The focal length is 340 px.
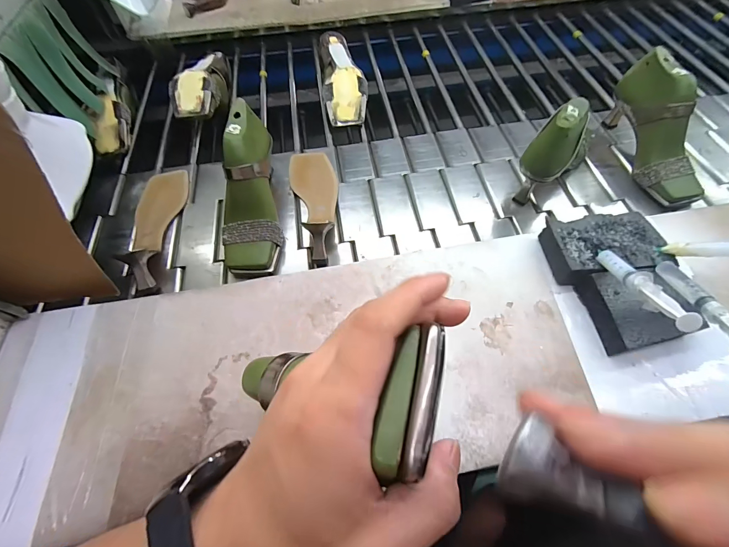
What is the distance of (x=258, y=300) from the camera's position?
1.351 feet

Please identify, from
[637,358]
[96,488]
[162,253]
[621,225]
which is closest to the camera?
[96,488]

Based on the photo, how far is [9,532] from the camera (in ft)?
1.014

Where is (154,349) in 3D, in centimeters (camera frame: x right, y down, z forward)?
(-23.6, 8.5, 38.4)

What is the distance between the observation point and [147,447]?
0.331 m

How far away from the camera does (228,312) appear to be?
1.310 feet

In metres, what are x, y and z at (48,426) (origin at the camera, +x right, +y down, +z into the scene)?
(-0.325, 0.157, 0.351)

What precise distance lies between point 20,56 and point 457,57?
0.789 meters

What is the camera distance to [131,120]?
641mm

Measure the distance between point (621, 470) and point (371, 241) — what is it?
44.9cm

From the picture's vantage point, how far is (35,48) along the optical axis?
0.502 m

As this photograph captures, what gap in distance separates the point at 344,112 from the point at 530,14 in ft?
2.098

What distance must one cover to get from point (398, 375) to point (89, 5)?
39.81 inches

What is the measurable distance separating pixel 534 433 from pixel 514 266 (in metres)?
0.355

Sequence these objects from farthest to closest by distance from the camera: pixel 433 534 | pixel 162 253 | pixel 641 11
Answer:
pixel 641 11 → pixel 162 253 → pixel 433 534

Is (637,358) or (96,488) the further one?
(637,358)

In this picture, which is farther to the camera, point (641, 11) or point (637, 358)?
point (641, 11)

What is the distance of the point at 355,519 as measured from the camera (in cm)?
13.0

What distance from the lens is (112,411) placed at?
0.355m

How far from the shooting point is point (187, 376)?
0.367 meters

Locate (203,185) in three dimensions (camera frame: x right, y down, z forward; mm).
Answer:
(-278, -151, 590)

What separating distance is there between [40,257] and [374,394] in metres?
0.494
